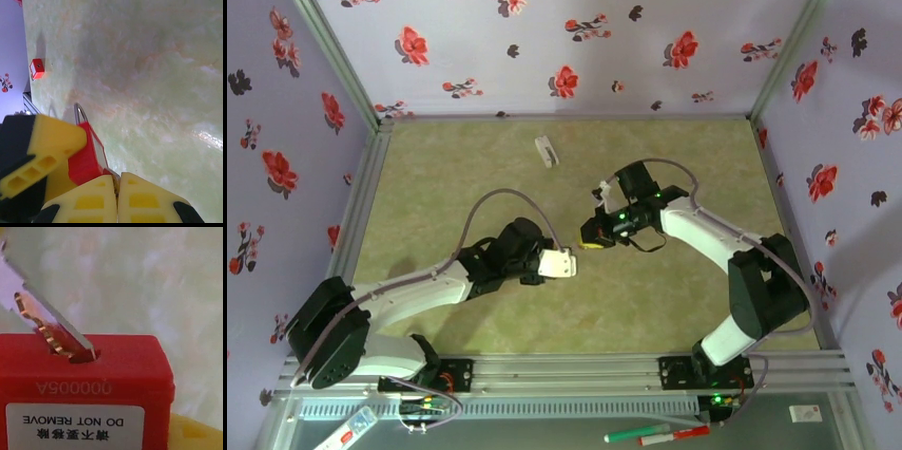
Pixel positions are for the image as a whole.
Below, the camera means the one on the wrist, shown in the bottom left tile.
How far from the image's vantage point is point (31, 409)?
0.07 m

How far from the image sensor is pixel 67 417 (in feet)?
0.24

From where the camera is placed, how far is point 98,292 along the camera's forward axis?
212 millimetres

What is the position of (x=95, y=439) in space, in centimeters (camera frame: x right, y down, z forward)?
(-0.3, 2.0, 7.6)

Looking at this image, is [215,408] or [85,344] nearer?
[85,344]

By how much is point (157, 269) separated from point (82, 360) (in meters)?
0.13

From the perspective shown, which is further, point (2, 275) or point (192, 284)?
point (192, 284)

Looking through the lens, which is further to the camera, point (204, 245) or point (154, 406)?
point (204, 245)

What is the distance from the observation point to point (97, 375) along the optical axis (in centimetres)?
7.1

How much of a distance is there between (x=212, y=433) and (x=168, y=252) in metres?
0.13

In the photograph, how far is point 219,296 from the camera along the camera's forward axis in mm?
183

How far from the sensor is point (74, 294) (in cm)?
21.9

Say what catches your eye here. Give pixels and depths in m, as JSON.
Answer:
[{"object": "key", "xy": [37, 315], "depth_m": 0.077}, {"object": "red padlock", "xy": [74, 383], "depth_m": 0.071}]

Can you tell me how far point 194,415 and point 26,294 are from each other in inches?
5.13

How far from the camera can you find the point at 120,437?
0.08 meters

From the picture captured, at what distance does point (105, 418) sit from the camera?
74 mm

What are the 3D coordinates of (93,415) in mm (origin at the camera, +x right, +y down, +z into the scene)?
(-4, 15, 73)
